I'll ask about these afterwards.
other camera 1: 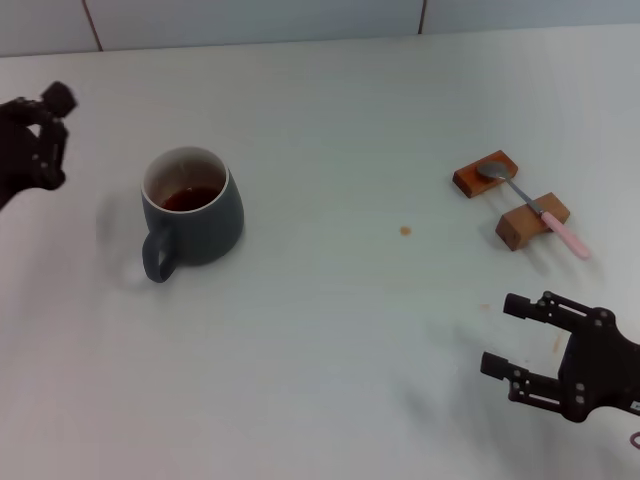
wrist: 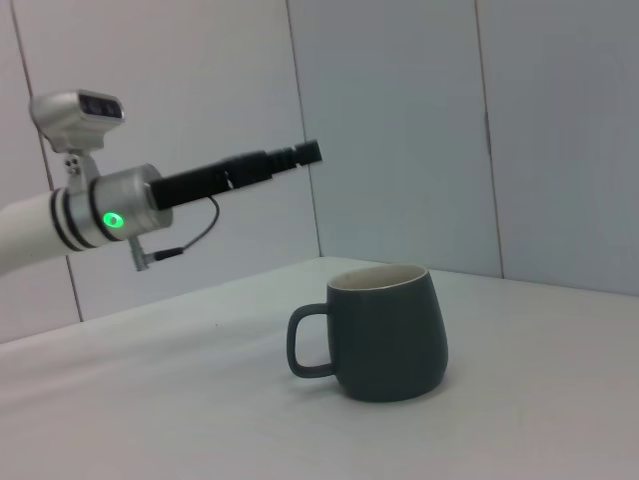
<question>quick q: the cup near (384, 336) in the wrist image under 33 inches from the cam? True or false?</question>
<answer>True.</answer>
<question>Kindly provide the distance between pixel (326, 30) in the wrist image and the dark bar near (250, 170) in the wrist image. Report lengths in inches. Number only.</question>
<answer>18.1</answer>
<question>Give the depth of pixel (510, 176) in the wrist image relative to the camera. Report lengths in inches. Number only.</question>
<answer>27.8</answer>
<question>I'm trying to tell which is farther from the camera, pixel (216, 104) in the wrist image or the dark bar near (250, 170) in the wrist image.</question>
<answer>pixel (216, 104) in the wrist image</answer>
